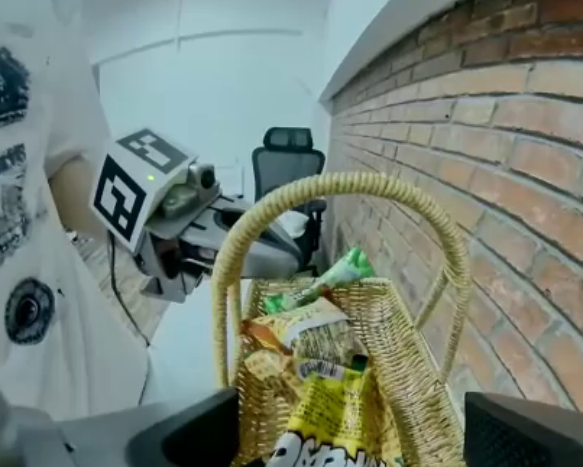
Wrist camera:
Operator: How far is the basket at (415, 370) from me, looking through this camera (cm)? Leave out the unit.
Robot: 13.4
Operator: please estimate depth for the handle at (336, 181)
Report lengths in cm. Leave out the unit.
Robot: 8.6
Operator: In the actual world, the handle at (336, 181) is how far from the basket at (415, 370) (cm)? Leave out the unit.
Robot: 16.1
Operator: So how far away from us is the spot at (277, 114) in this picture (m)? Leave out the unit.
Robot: 2.273
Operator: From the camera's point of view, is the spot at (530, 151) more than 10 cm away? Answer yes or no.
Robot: yes
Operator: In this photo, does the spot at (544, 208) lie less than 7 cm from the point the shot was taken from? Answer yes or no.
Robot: no
